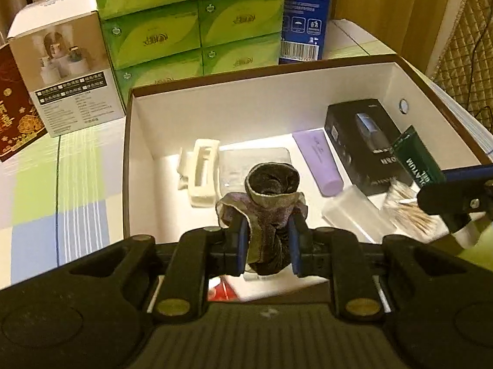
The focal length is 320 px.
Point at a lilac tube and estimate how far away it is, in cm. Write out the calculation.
Pixel: (319, 162)
Edges: (308, 167), (332, 155)
Span in pixels = √((332 − 308)² + (167 − 155)²) = 27 px
Real span ≈ 3.4 cm
Distance from the camera = focal length × real span / span in pixels = 320 × 3.4 / 27 = 40.3 cm
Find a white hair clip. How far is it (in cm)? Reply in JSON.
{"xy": [204, 171], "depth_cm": 38.3}
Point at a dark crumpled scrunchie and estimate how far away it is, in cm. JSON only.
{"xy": [273, 199], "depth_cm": 12.4}
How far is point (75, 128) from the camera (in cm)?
44.3
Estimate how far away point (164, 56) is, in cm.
44.2
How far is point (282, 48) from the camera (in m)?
0.529
